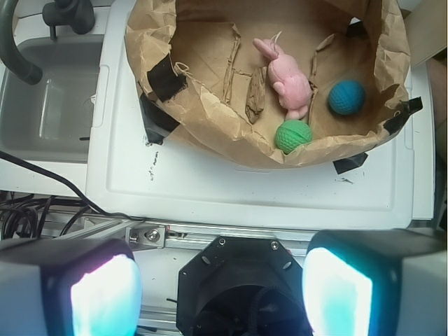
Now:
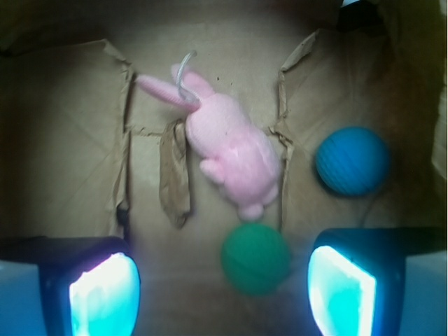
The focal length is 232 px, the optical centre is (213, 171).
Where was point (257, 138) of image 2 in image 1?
[302, 75]
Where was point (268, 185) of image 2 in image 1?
[305, 98]
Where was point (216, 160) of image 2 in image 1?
[283, 82]
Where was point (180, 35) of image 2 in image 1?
[264, 28]
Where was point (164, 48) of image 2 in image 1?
[256, 33]
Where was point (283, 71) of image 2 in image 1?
[316, 51]
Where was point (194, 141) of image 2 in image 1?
[273, 72]
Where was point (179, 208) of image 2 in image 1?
[258, 107]
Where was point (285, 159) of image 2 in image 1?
[312, 95]
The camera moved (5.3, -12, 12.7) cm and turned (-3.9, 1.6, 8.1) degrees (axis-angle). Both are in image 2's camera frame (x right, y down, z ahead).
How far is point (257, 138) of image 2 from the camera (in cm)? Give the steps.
Same point in image 1: (302, 75)
Lens distortion: small
With the camera's turn undone = (302, 75) rotated by (3.9, -1.6, -8.1) degrees = (282, 45)
Shift in y = 45 − 138 = -93 px
Pixels from centre = 45 − 171 = -126 px
Depth = (focal length × move down − pixels from centre × move ahead) ÷ shift = (232 × (-12) − (-126) × 12.7) ÷ (-93) = (-2784 − (-1600.2)) ÷ (-93) = -1183.8 ÷ (-93) = 12.7 cm
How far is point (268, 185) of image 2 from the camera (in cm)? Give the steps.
Same point in image 1: (305, 98)
Lens distortion: small
With the camera's turn undone = (305, 98) rotated by (3.9, -1.6, -8.1) degrees = (287, 69)
Shift in y = 69 − 185 = -116 px
Pixels from centre = 69 − 171 = -102 px
Depth = (focal length × move down − pixels from centre × move ahead) ÷ shift = (232 × (-12) − (-102) × 12.7) ÷ (-116) = (-2784 − (-1295.4)) ÷ (-116) = -1488.6 ÷ (-116) = 12.8 cm
